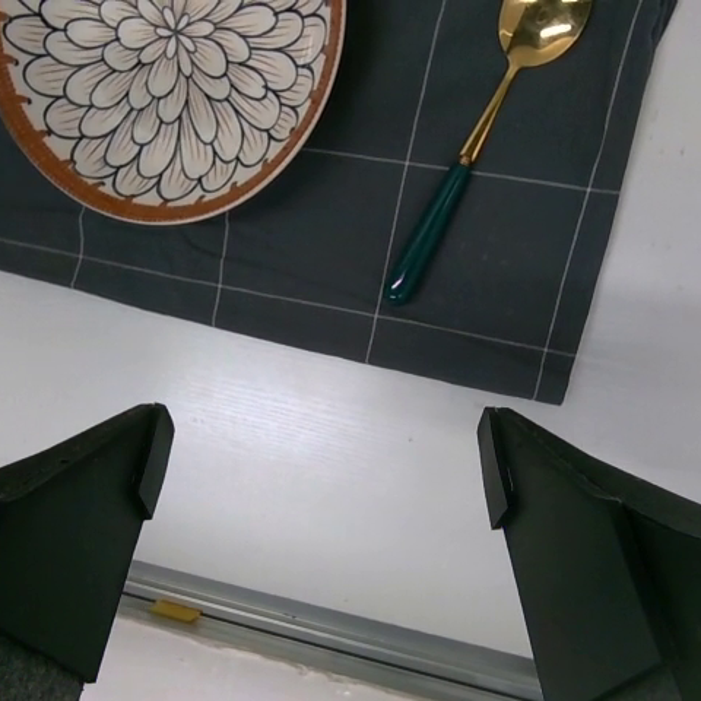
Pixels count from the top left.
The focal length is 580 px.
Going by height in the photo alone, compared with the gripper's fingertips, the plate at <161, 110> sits higher.
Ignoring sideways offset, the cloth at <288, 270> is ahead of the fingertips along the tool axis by 172 millimeters.
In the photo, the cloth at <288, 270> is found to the left of the gripper.
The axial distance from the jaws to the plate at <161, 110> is 231 millimeters.
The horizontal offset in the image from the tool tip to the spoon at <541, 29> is 101 millimeters right.
